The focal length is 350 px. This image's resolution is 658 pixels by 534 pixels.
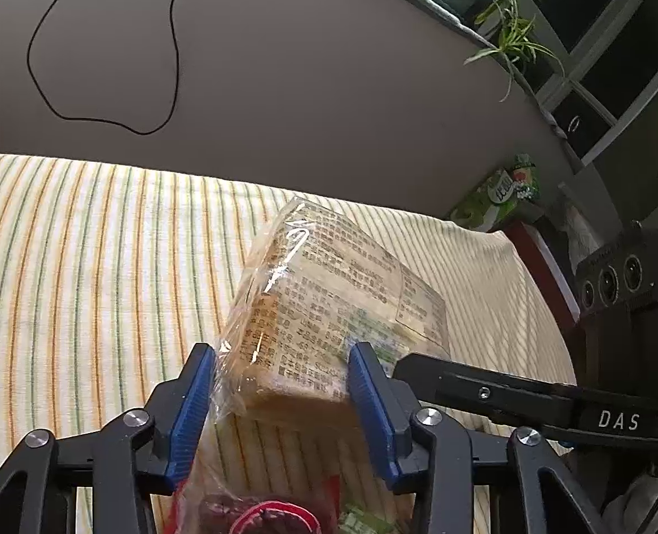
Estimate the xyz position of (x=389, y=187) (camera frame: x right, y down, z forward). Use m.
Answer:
(0.135, -0.174, 0.750)

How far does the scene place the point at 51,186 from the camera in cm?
13.5

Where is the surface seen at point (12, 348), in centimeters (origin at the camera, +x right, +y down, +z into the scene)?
(-12.3, 3.4, 9.2)

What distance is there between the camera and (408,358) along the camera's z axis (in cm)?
13.9

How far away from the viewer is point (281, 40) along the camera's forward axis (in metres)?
0.40

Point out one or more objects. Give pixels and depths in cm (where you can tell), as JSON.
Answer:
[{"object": "striped cloth", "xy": [36, 248], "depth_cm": 11.7}, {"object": "black cable", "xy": [176, 48]}]

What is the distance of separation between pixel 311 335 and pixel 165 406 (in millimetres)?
55

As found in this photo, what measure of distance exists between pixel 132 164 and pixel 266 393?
1.698ft

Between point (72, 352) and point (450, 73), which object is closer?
point (72, 352)

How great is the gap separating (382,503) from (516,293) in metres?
0.29

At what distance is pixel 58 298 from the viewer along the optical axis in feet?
0.38

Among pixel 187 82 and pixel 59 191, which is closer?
pixel 59 191

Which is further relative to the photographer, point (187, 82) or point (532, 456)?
point (187, 82)

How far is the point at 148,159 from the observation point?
0.48 metres

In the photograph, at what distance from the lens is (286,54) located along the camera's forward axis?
1.395 ft

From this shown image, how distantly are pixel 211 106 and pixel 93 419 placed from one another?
478 mm

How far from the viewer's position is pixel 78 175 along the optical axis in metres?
0.15

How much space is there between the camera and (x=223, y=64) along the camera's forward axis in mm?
407
